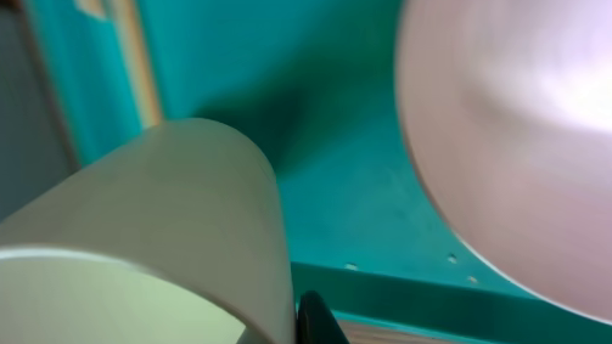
- more distant: point column 348, row 317 or point column 145, row 248: Point column 348, row 317
- point column 403, row 297 distance from point column 295, row 283: 0.047 m
- est. distance point column 145, row 248 to point column 492, row 1: 0.104 m
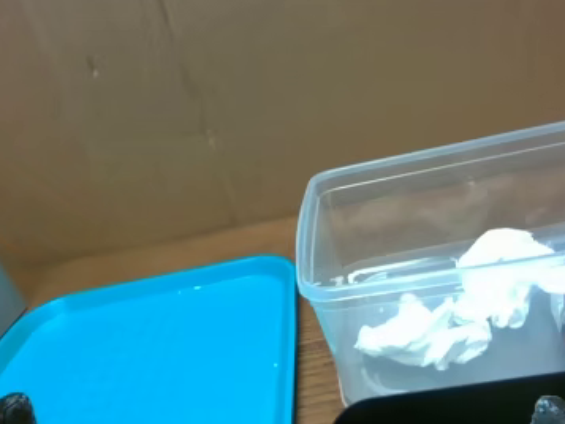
- more distant: point column 269, row 353 or point column 0, row 372: Point column 0, row 372
- point column 372, row 353 distance from point column 193, row 386: 0.162 m
- est. distance point column 235, row 348 to point column 40, row 132: 0.384 m
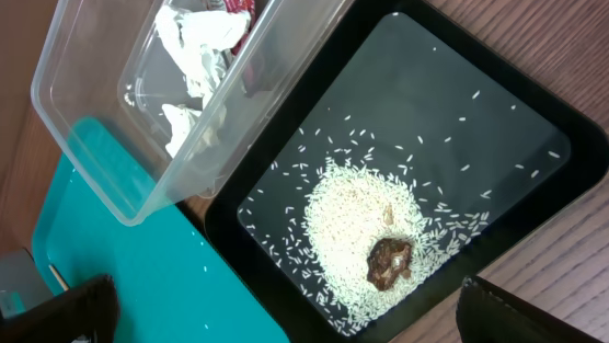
- more distant: point column 112, row 260 or point column 204, row 289: Point column 112, row 260
- point column 211, row 228 distance from point column 234, row 186: 0.047 m
- est. distance point column 242, row 240 to point column 542, row 249: 0.257 m
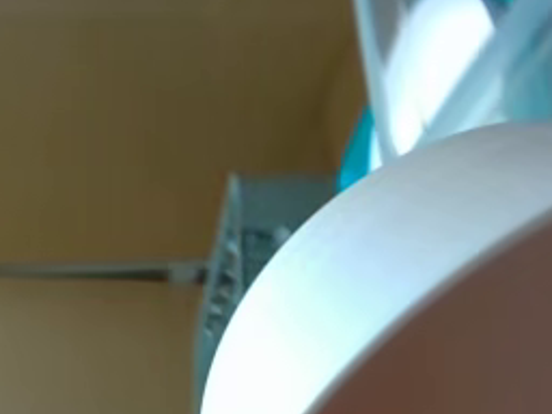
- more distant: point column 292, row 156 or point column 35, row 42: Point column 292, row 156
- point column 246, row 223 distance from point column 14, row 134: 0.312 m
- est. distance point column 46, row 188 to point column 525, row 287: 0.823 m
